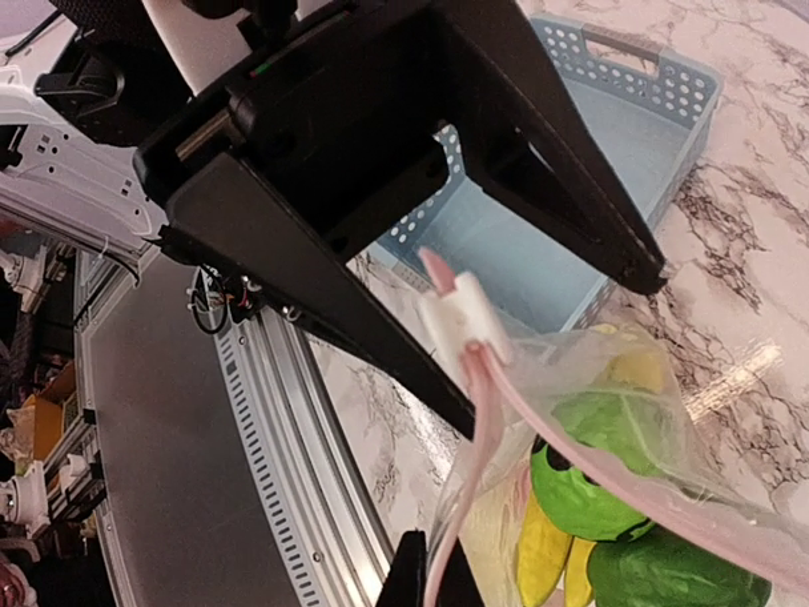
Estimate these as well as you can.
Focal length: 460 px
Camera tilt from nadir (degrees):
33
